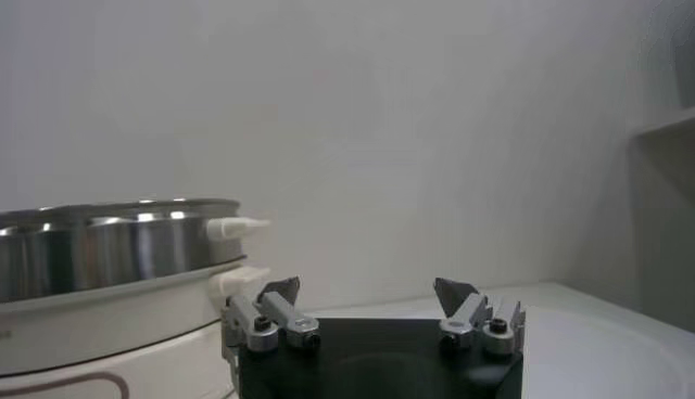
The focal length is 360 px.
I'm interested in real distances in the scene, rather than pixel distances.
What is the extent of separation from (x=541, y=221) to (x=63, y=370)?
776mm

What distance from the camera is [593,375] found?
1.107 ft

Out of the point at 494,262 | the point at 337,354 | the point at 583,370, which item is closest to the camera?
the point at 337,354

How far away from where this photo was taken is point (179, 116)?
76.7 centimetres

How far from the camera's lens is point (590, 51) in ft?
2.423

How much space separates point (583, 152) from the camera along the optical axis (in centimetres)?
73.7

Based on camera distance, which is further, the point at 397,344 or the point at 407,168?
the point at 407,168

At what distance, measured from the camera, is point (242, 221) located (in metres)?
0.385

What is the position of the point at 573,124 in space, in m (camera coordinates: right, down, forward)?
(0.466, -0.161, 0.739)

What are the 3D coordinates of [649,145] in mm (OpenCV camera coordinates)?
(621, -115, 732)

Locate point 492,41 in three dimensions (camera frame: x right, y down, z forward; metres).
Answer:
(0.297, -0.335, 0.743)

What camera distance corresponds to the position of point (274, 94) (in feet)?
2.488

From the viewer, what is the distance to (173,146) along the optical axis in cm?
76.7

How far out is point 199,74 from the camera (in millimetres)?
766

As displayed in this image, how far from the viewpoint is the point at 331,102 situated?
0.753 meters

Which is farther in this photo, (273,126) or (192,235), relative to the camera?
(273,126)

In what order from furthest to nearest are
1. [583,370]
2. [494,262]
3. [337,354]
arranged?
[494,262] > [583,370] > [337,354]

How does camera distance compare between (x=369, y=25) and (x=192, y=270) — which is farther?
(x=369, y=25)

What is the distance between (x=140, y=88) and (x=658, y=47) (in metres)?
1.103

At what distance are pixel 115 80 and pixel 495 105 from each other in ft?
2.706

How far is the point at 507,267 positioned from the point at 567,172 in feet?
0.768

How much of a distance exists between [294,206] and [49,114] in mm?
589

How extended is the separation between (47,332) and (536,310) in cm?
59.4
